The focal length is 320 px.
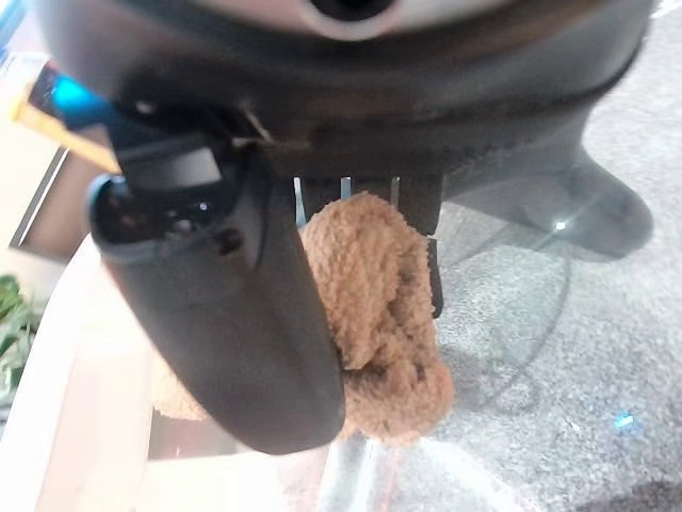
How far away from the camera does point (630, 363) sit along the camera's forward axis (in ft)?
1.16

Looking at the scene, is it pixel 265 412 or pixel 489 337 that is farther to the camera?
pixel 489 337

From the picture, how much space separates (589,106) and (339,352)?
66 millimetres

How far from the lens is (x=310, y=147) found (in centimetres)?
5.5

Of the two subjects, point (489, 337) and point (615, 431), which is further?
point (489, 337)

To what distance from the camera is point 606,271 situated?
15.48 inches

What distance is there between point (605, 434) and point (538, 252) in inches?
8.81

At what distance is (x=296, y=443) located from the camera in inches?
2.74

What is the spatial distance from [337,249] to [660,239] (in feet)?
1.59

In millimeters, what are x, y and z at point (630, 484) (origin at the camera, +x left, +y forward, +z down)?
(-292, 323, 219)

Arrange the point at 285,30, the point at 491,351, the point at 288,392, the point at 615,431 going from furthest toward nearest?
the point at 491,351
the point at 615,431
the point at 288,392
the point at 285,30

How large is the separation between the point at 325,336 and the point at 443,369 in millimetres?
32

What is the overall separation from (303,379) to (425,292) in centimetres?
3.4

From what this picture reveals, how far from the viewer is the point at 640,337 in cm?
35.4

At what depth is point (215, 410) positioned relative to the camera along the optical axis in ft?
0.20

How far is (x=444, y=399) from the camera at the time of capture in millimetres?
74

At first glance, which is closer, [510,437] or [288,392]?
[288,392]

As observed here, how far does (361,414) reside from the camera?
75 millimetres

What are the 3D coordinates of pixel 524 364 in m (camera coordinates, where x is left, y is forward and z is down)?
(-0.233, 0.414, 0.123)

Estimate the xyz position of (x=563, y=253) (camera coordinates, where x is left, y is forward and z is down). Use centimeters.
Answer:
(-29.1, 42.7, -2.0)

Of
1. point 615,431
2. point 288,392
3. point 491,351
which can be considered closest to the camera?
point 288,392

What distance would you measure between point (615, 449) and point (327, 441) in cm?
42.4

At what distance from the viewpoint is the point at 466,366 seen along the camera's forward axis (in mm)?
452
